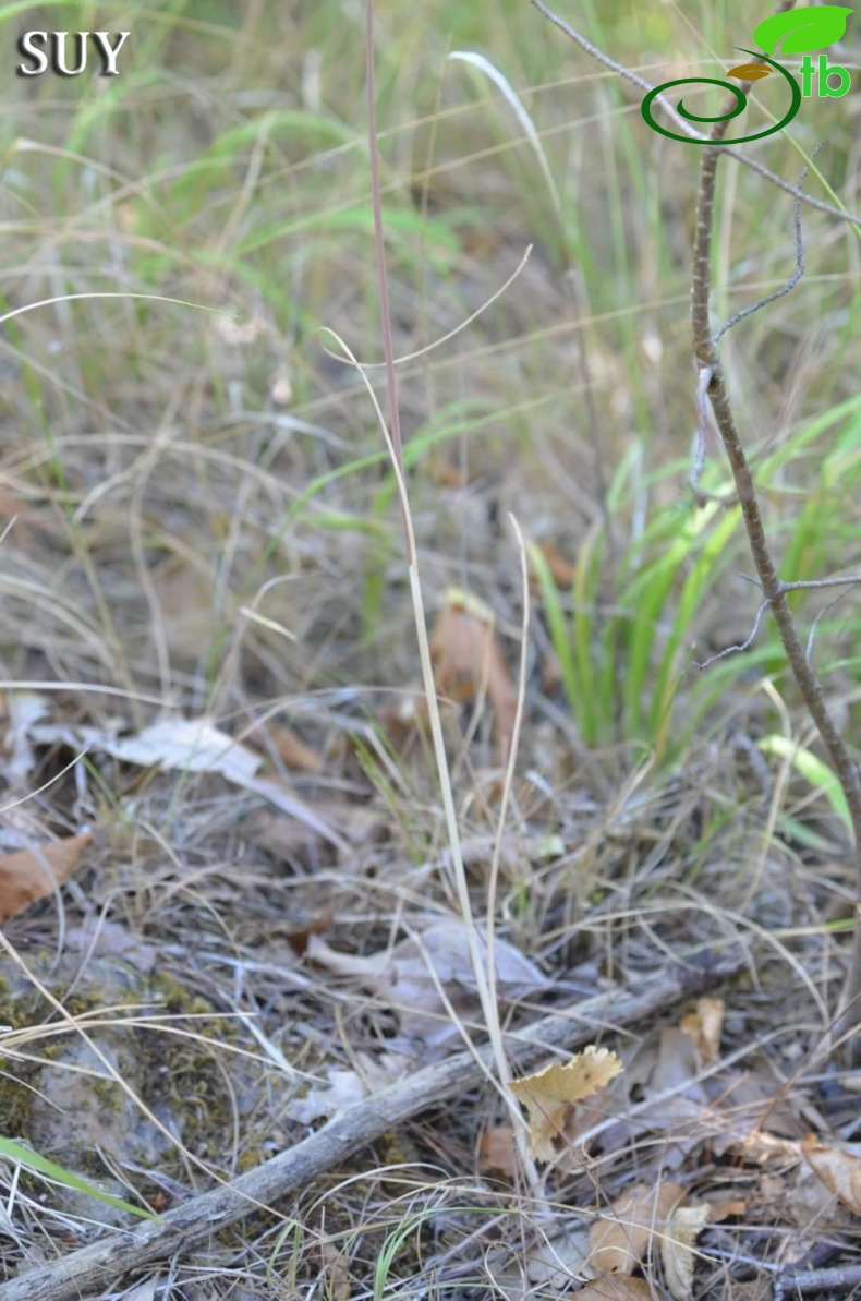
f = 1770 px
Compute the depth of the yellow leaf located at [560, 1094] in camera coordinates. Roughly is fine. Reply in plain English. About 48 centimetres.
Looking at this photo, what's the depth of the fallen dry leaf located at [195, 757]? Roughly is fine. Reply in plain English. 56 centimetres or so.
